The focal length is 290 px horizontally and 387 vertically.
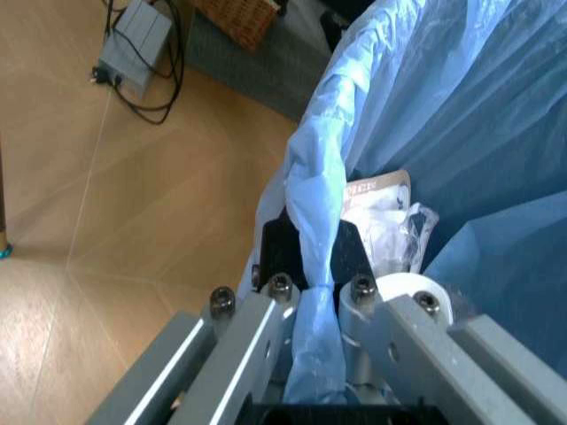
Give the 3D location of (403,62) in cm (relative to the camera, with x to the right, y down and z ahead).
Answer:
(7.6, -7.1, 17.5)

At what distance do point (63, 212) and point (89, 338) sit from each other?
24.4 cm

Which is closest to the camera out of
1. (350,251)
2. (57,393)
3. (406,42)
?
(350,251)

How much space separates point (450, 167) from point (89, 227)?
803mm

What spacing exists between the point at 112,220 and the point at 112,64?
36.1cm

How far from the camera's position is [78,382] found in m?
0.628

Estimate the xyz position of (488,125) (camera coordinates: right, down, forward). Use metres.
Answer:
(0.137, -0.045, 0.187)

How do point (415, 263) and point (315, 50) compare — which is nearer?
point (415, 263)

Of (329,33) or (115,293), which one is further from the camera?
(329,33)

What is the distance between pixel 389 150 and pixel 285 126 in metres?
0.993

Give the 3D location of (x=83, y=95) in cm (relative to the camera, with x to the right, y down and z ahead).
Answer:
(-56.6, -26.0, 80.9)

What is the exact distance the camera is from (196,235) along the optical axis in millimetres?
858

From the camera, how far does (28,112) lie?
72.9cm

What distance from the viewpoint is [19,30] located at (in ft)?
2.540

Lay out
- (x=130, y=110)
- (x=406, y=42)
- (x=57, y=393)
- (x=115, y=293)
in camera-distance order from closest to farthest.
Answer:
(x=406, y=42), (x=57, y=393), (x=115, y=293), (x=130, y=110)

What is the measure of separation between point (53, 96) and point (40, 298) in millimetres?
413

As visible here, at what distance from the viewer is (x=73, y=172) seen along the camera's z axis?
740mm

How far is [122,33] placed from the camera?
2.858ft

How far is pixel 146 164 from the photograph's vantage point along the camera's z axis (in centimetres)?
84.4

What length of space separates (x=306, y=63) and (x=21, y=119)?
0.936m

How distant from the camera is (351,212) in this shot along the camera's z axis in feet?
0.686

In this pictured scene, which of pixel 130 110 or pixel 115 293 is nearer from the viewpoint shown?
pixel 115 293

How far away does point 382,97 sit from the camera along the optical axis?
0.179 m
